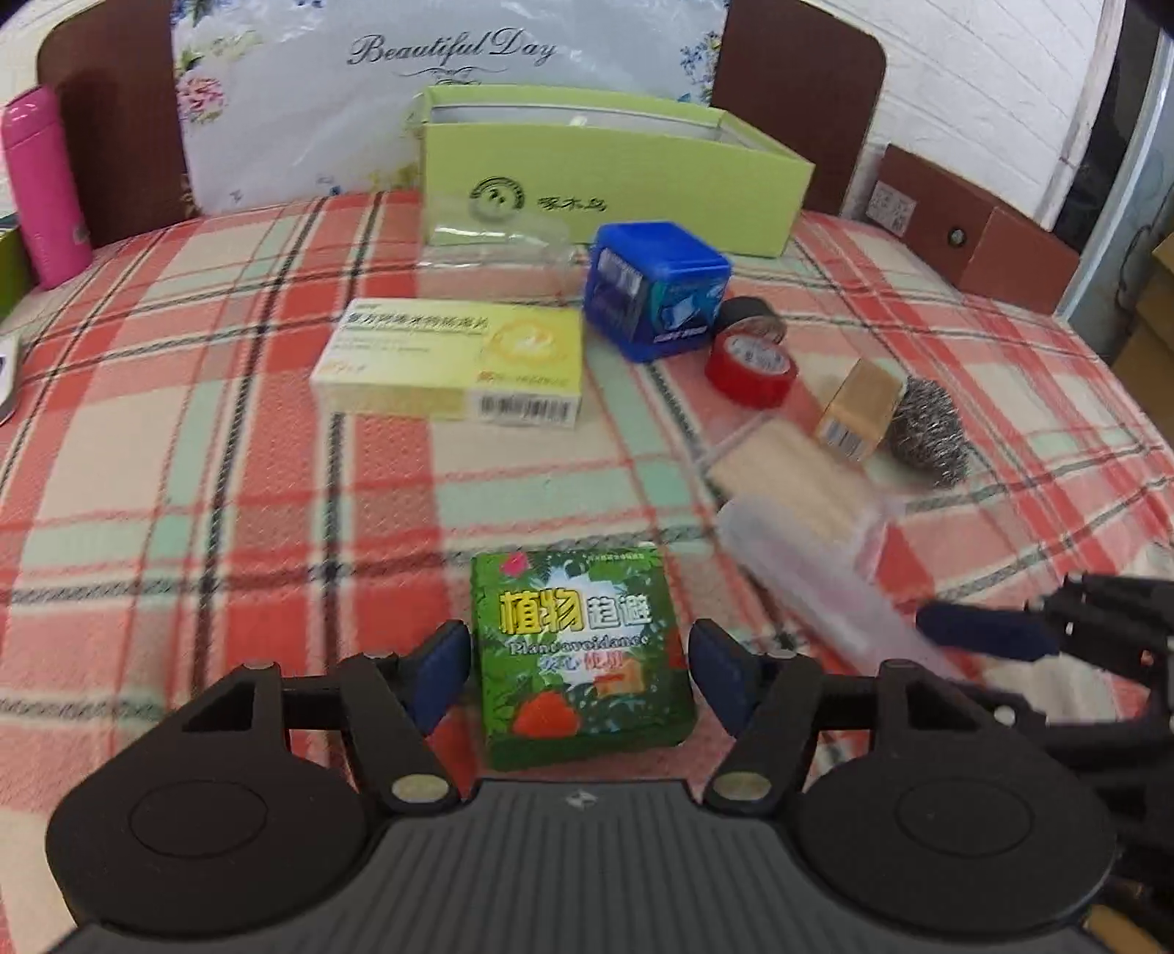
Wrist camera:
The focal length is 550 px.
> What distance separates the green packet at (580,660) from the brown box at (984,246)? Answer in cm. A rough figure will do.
59
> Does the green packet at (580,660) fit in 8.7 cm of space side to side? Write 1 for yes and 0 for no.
1
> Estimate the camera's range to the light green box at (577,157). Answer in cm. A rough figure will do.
29
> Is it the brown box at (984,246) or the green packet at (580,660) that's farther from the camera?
brown box
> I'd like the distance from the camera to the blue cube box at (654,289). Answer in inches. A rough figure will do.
9
